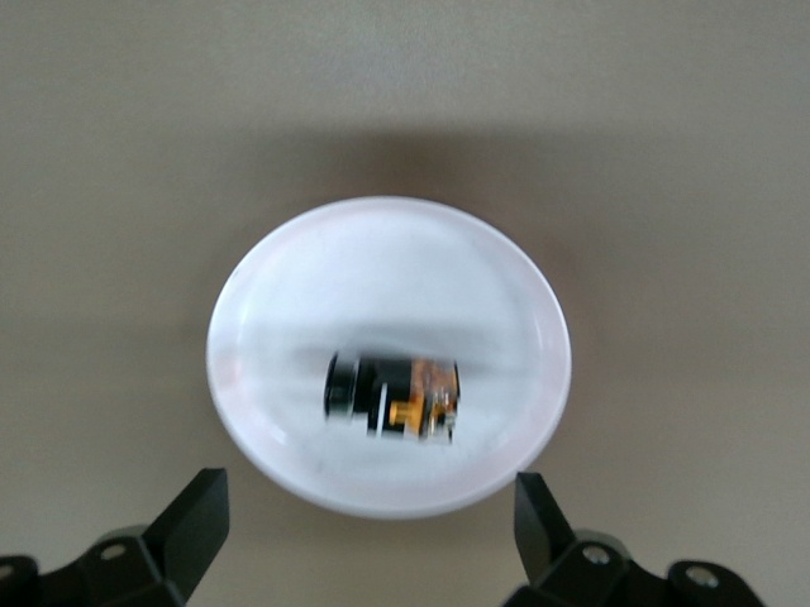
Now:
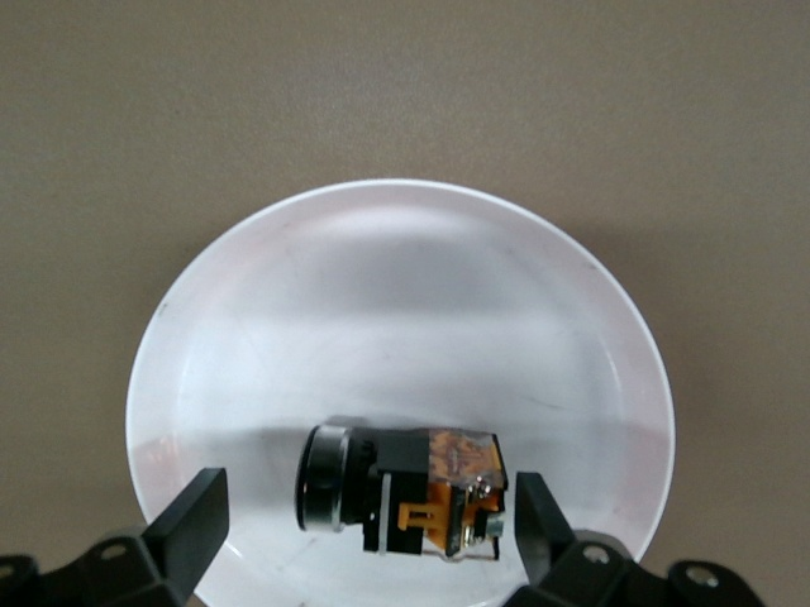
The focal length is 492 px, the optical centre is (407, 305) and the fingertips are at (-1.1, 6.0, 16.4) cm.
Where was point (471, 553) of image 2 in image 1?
[435, 440]
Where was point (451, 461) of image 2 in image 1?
[425, 379]
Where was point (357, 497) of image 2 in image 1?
[364, 400]
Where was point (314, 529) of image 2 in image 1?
[336, 418]
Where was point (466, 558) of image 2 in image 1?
[431, 443]
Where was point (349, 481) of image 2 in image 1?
[360, 389]
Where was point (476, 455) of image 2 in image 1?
[441, 376]
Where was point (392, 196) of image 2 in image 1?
[395, 207]
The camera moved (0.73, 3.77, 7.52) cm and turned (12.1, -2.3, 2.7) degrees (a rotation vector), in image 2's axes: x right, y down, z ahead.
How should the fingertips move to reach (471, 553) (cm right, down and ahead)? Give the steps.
Same point in image 1: (435, 440)
Lens distortion: small
With the camera's turn undone = (435, 440) rotated by (-12.1, 2.3, -2.7) degrees = (468, 559)
Shift in y = 559 - 553 = 6 px, too small to triangulate
Estimated depth: about 18.2 cm
Right of the camera = (x - centre x) * depth / focal length = (471 - 407) * 18.2 / 492 = 2.4 cm
Down from the camera = (y - centre y) * depth / focal length = (553 - 305) * 18.2 / 492 = 9.2 cm
Offset = (right, down, depth) - fingertips = (2.4, 9.2, 18.2) - (-1.1, 6.0, 16.4) = (3.5, 3.2, 1.8) cm
Would the fingertips close on that exact spot? no
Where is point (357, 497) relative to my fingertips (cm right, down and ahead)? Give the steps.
Same point in image 1: (364, 400)
Lens distortion: small
With the camera's turn undone = (364, 400) rotated by (-12.1, 2.3, -2.7) degrees = (389, 515)
Shift in x = 389 - 357 = 32 px
Pixels from centre = 389 - 407 = -18 px
Depth = (focal length * move right - pixels from centre * move ahead) / shift = (492 * 0.73 - (-18) * 7.52) / 32 = (359.16 - (-135.36)) / 32 = 494.52 / 32 = 15.5 cm
Right of the camera = (x - centre x) * depth / focal length = (357 - 407) * 15.5 / 492 = -1.6 cm
Down from the camera = (y - centre y) * depth / focal length = (497 - 305) * 15.5 / 492 = 6.0 cm
Offset = (right, down, depth) - fingertips = (-1.6, 6.0, 15.5) - (-1.1, 6.0, 16.4) = (-0.5, 0.0, -0.9) cm
Would the fingertips close on that exact spot? yes
